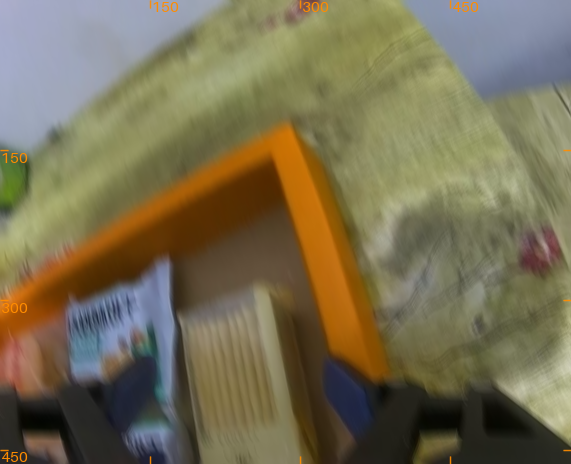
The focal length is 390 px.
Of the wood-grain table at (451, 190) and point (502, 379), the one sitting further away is the wood-grain table at (451, 190).
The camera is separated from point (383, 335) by 21 centimetres.
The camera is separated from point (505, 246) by 19 centimetres.
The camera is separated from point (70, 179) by 39 centimetres.
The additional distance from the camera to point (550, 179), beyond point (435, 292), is 27 centimetres.
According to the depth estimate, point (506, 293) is 18 centimetres from the camera.
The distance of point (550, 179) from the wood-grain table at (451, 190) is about 38 centimetres.
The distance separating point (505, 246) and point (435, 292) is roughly 5 centimetres.
